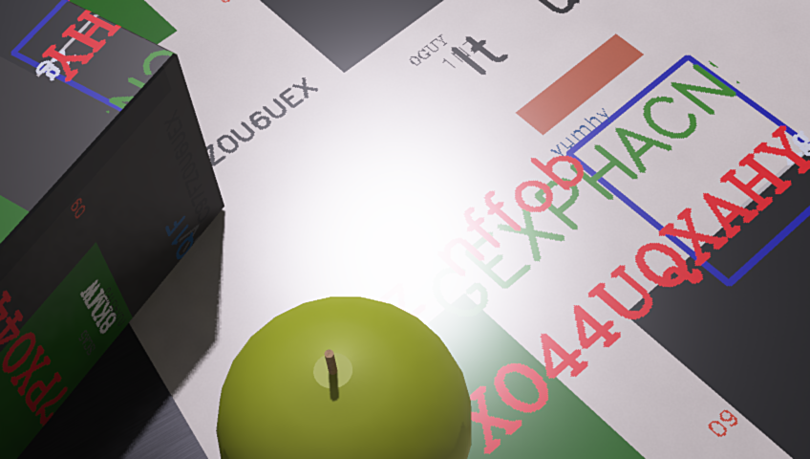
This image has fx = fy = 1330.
Measured from the camera, pixel (648, 178) sits behind pixel (110, 185) by 3 inches.
From the viewpoint of this photo, pixel (261, 356) is 15 inches away.
Comparing how far pixel (26, 221) and pixel (181, 229) are from the camera, the farther is pixel (181, 229).
The z-distance from the camera to pixel (537, 421) is 17 inches.
